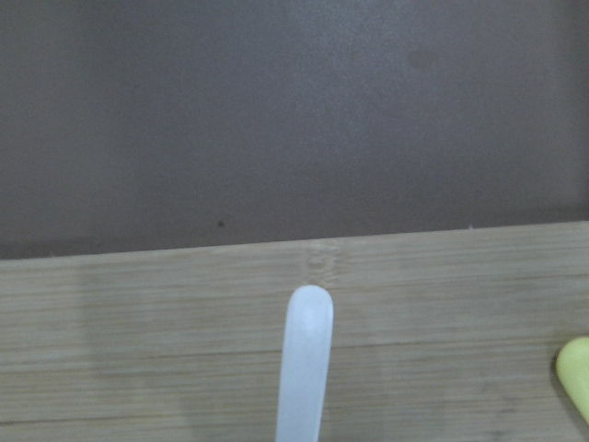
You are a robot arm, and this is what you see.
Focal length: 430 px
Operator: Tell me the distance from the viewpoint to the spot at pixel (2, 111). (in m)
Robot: 0.192 m
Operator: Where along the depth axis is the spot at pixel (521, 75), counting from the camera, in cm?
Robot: 18.4 cm
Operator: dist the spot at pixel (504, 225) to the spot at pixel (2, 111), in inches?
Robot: 8.9 in
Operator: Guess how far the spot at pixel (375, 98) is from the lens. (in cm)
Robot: 18.6 cm
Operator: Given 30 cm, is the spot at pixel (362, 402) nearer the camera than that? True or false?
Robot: true
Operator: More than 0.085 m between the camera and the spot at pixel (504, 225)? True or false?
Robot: true
